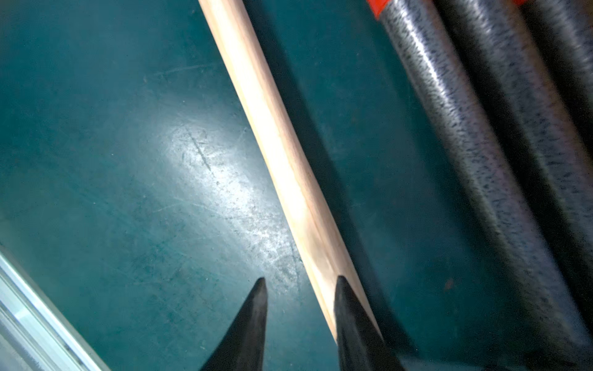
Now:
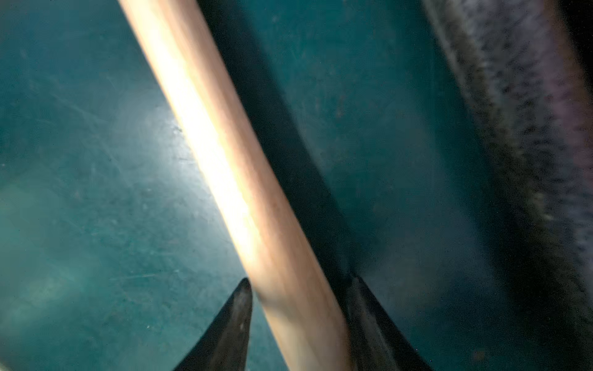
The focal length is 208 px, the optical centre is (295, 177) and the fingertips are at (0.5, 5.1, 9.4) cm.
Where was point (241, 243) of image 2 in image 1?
[287, 200]
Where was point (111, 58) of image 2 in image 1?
[207, 83]
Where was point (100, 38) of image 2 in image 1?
[201, 71]
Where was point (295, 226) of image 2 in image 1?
[319, 189]
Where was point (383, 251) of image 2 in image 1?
[377, 215]
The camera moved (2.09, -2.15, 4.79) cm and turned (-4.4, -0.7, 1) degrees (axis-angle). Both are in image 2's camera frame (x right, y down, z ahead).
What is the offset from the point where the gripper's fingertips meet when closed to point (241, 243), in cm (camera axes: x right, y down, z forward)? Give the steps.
Same point in image 1: (287, 200)
Lens distortion: small
With the camera's turn undone = (287, 200) rotated by (4.4, 0.7, -1) degrees = (290, 184)
Shift in y = 184 − 243 = -59 px
Pixels from centre = 184 − 177 = 7 px
Depth = (focal length × move down − pixels from centre × move ahead) / shift = (208 × (-2.15) − 7 × 4.79) / (-59) = (-447.2 − 33.53) / (-59) = -480.73 / (-59) = 8.1 cm
Right of the camera ≈ -2.1 cm
Down from the camera ≈ 2.4 cm
From the fingertips = (right, down, depth) − fingertips = (-2.1, 2.4, 8.1) − (0.5, 5.1, 9.4) = (-2.6, -2.7, -1.3) cm
Between the fingers? no
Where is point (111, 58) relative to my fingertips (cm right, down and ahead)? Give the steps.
Same point in image 1: (207, 83)
Lens distortion: small
With the camera's turn undone = (207, 83) rotated by (4.4, 0.7, -1) degrees = (205, 65)
Shift in x = 205 − 111 = 94 px
Pixels from centre = 205 − 295 = -90 px
Depth = (focal length × move right − pixels from centre × move ahead) / shift = (208 × 2.09 − (-90) × 4.79) / 94 = (434.72 − (-431.1)) / 94 = 865.82 / 94 = 9.2 cm
Right of the camera ≈ -8.2 cm
Down from the camera ≈ -4.9 cm
From the fingertips = (right, down, depth) − fingertips = (-8.2, -4.9, 9.2) − (0.5, 5.1, 9.4) = (-8.7, -10.0, -0.2) cm
Between the fingers? no
